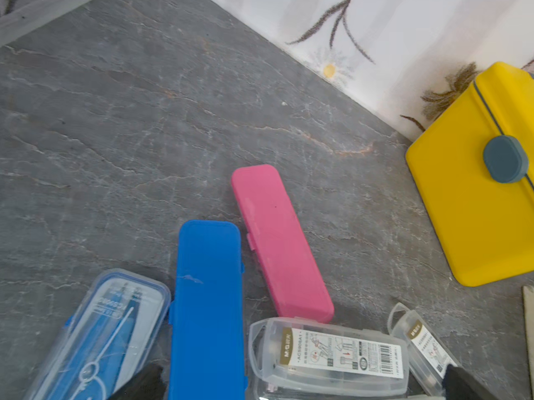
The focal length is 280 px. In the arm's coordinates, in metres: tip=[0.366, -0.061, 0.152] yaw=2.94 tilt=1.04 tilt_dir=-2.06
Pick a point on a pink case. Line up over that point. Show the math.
Pink case: at (281, 241)
Where the gripper would land: (228, 381)
Gap right in the picture ≈ 0.035 m
Gap up in the picture ≈ 0.105 m
Picture right, in the arm's axes = (cos(yaw), sin(yaw)) = (cos(2.94), sin(2.94)) = (-0.980, 0.200)
Picture up, in the arm's axes = (-sin(yaw), cos(yaw)) = (-0.200, -0.980)
Move = gap right × picture right + gap up × picture up = 0.035 × (-0.980, 0.200) + 0.105 × (-0.200, -0.980) = (-0.055, -0.096) m
Target = tip + move = (0.366, -0.061) + (-0.055, -0.096) = (0.311, -0.157) m
Distance to move = √((-0.055)² + (-0.096)²) = 0.111 m
Lined up already (within 0.02 m)? 0.111 ≥ 0.02, so no
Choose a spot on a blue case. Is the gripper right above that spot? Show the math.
Blue case: at (206, 340)
Where the gripper would land: (228, 381)
Gap right in the picture ≈ -0.018 m
Gap up in the picture ≈ 0.023 m
Picture right, in the arm's axes = (cos(yaw), sin(yaw)) = (cos(2.94), sin(2.94)) = (-0.980, 0.200)
Picture up, in the arm's axes = (-sin(yaw), cos(yaw)) = (-0.200, -0.980)
Move = gap right × picture right + gap up × picture up = -0.018 × (-0.980, 0.200) + 0.023 × (-0.200, -0.980) = (0.013, -0.026) m
Target = tip + move = (0.366, -0.061) + (0.013, -0.026) = (0.379, -0.087) m
Distance to move = √(0.013² + (-0.026)²) = 0.029 m
Lined up (within 0.02 m)? 0.029 ≥ 0.02, so no
